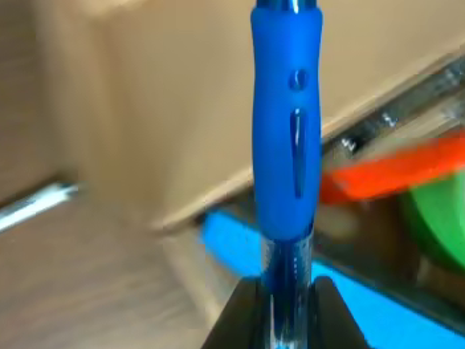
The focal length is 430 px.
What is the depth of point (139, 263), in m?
0.27
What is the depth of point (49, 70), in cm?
27.3
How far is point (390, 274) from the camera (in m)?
0.21
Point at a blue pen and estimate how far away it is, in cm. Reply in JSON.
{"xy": [285, 15], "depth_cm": 8.0}
